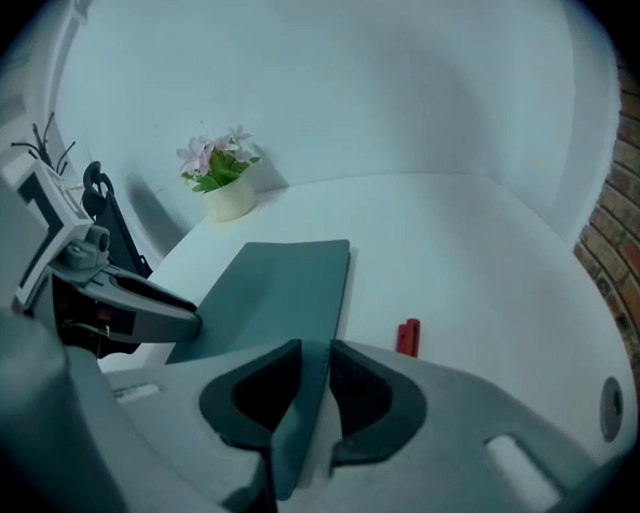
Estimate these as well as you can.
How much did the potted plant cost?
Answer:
Can't tell from the photo.
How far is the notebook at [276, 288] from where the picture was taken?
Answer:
15.6 cm.
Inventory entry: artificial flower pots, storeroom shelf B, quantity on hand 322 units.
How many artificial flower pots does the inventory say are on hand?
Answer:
The inventory lists 322 units on hand.
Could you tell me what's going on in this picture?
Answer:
A robot gripper reaches over a white table holding a flat teal item, a small red object and a pot of pale pink flowers, with another gripper at the left.
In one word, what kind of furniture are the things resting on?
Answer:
Table
